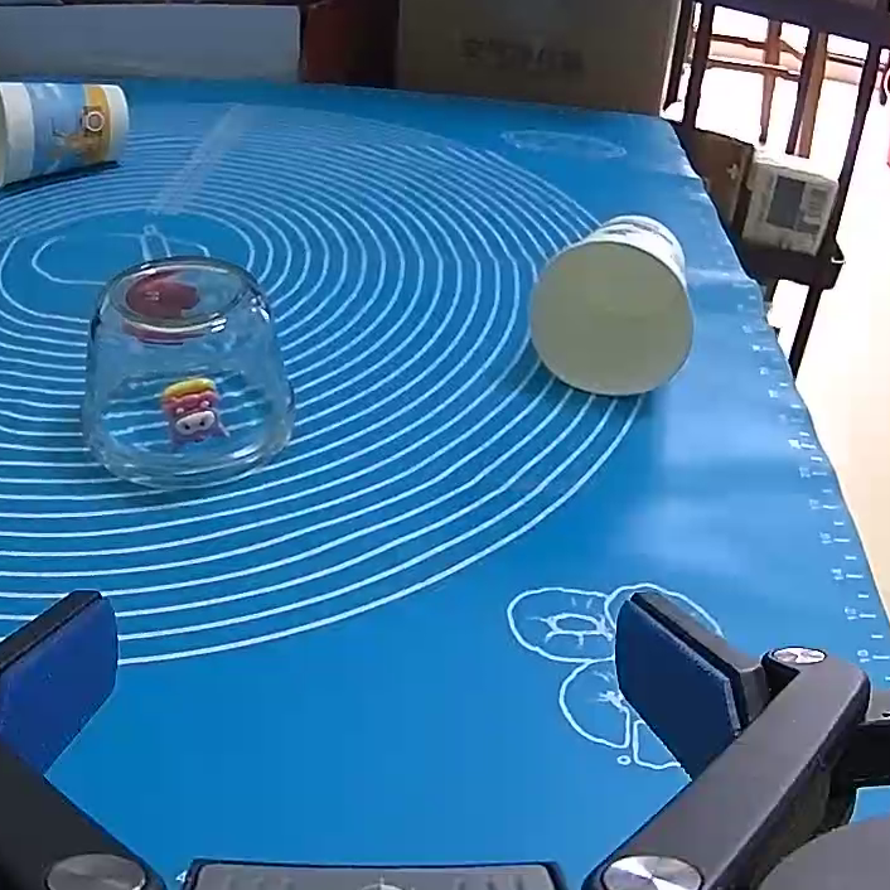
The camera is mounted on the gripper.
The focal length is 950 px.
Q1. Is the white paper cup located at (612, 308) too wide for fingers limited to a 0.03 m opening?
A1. Yes

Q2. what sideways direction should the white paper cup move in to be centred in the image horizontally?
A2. Left

